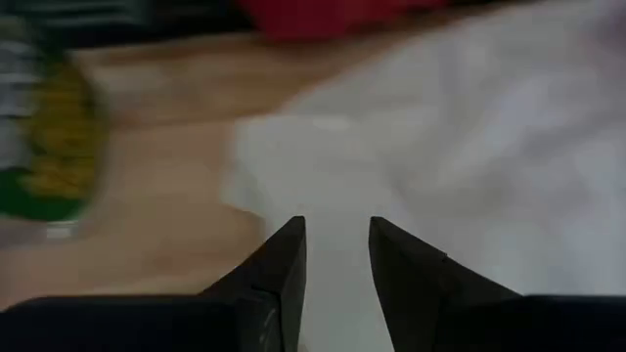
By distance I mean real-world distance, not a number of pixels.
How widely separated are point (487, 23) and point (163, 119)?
25.5 cm

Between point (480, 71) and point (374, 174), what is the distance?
0.120 meters

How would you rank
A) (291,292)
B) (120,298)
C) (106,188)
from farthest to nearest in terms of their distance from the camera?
(106,188) > (291,292) > (120,298)

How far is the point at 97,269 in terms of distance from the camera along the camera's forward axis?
0.173 meters

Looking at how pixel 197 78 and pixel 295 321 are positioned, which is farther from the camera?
pixel 197 78

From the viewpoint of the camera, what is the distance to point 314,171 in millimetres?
200

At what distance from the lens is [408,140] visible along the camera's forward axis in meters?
0.211

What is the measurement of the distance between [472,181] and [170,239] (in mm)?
189

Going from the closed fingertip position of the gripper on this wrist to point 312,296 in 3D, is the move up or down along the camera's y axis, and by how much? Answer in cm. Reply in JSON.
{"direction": "down", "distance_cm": 4.6}

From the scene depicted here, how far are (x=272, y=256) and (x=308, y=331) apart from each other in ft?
0.375

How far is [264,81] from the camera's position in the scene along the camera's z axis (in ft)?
0.722

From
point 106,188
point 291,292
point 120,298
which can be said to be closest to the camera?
point 120,298

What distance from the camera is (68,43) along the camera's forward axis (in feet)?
0.708

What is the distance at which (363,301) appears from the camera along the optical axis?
0.578ft

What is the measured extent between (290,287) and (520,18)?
293 mm

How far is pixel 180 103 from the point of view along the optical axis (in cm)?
20.9

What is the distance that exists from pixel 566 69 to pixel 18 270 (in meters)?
0.383

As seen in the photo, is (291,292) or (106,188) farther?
(106,188)

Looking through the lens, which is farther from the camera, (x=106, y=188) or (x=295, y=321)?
(x=106, y=188)

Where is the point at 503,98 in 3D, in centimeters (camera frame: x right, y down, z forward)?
(13.6, -5.9, 22.7)

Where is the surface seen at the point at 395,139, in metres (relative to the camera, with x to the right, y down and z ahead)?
(0.054, -0.027, 0.211)

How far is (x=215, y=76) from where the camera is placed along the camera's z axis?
0.218 metres

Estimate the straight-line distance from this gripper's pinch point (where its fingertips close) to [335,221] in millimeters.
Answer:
81

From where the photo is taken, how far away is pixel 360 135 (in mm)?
210

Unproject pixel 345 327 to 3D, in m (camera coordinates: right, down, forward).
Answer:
(0.017, 0.080, 0.171)

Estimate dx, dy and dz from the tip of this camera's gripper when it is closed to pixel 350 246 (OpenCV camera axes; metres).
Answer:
(0.011, 0.020, 0.076)

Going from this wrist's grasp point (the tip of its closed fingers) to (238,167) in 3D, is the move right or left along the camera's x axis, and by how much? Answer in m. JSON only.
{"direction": "left", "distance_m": 0.058}
